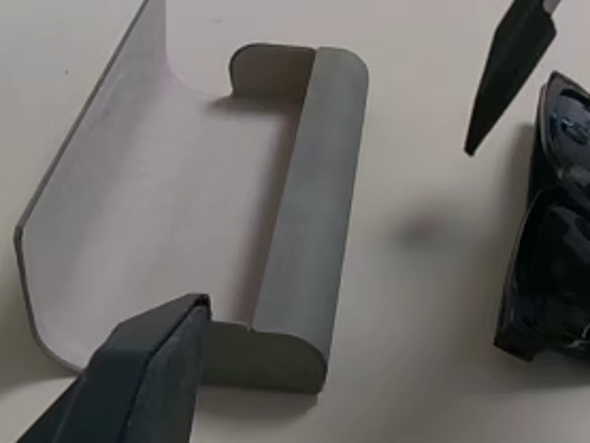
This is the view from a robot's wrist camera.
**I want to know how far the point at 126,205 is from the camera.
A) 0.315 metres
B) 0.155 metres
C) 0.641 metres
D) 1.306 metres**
A)

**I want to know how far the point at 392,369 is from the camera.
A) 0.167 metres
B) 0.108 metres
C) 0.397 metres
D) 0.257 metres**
D)

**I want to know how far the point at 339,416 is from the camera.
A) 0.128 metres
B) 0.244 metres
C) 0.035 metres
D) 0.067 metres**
B)

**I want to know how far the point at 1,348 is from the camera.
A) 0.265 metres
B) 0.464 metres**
A)

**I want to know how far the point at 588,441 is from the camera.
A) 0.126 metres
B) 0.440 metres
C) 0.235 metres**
C)

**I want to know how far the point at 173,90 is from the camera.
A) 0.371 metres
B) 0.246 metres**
A)

